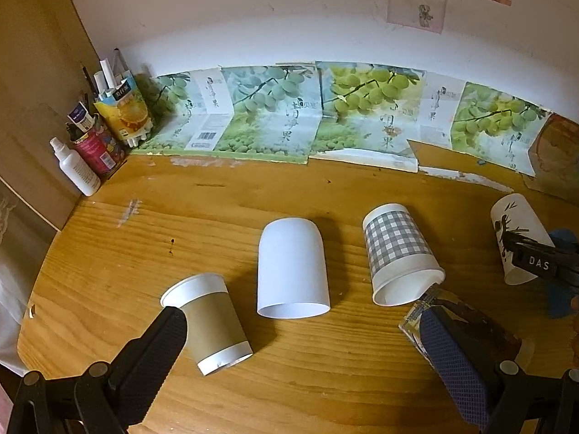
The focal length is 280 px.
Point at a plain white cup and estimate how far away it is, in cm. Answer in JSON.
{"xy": [291, 268], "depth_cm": 24.5}
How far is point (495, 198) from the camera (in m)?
0.320
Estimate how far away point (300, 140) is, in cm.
40.2
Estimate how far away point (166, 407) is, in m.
0.233
